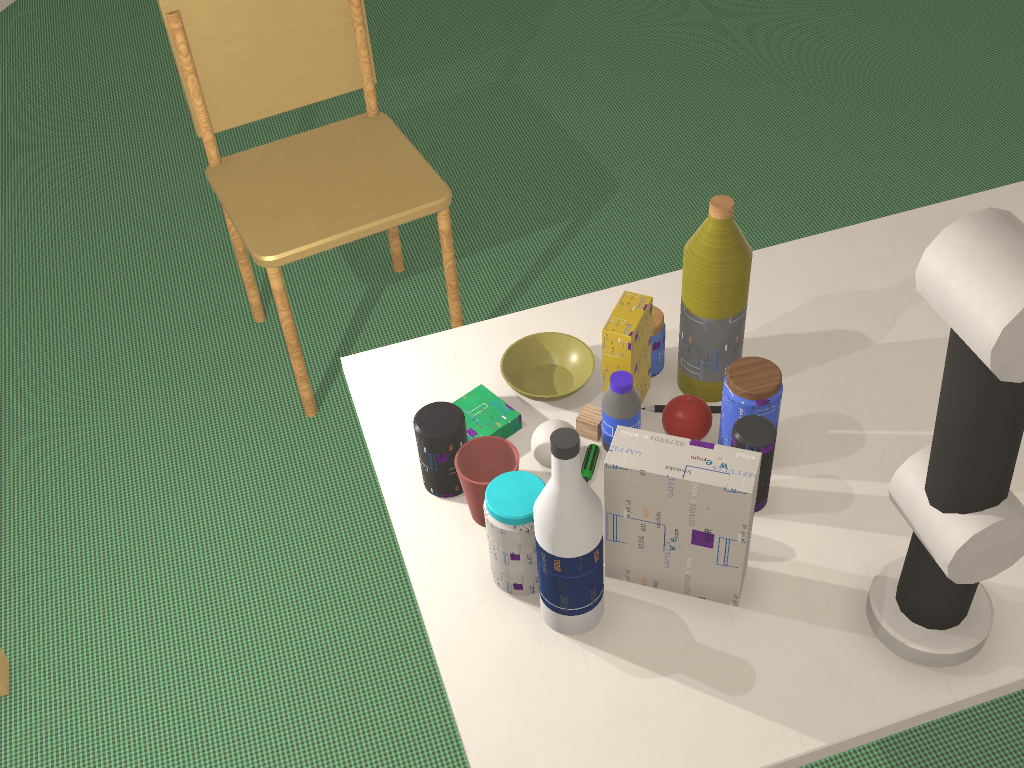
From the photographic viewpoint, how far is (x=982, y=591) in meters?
1.325

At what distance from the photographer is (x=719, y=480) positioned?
1.240 meters

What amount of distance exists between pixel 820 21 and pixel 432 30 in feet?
4.244

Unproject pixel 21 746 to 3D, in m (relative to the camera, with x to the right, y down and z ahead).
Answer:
(-0.882, 0.652, 2.068)

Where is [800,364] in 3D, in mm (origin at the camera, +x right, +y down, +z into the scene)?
(416, -28, 1660)

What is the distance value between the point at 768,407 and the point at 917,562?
280mm

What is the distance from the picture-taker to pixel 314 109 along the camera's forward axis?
3591 mm

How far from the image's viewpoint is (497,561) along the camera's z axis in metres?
1.366

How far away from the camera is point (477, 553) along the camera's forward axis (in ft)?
4.766

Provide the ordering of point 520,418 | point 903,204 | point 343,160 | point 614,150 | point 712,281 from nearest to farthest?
1. point 712,281
2. point 520,418
3. point 343,160
4. point 903,204
5. point 614,150

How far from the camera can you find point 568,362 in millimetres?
1679

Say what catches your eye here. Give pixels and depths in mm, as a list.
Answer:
- box (629, 341): 1479 mm

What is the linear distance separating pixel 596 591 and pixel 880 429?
502mm

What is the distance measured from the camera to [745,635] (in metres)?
1.343

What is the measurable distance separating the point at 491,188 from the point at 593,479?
183.2cm

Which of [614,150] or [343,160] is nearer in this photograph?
[343,160]

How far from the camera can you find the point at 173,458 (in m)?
2.554

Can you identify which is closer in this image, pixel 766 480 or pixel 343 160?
pixel 766 480
